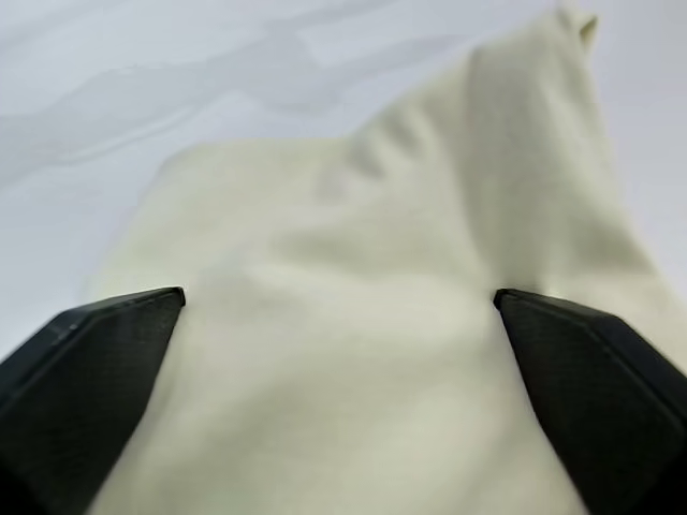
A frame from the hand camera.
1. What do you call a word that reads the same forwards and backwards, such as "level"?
A palindrome
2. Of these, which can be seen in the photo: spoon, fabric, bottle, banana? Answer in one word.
Fabric
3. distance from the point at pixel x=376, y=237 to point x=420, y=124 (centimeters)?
4.9 centimetres
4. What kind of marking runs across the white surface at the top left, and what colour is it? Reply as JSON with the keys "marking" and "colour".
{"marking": "marble-like veins", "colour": "grey"}
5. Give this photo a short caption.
Gripper over a rumpled cream cloth
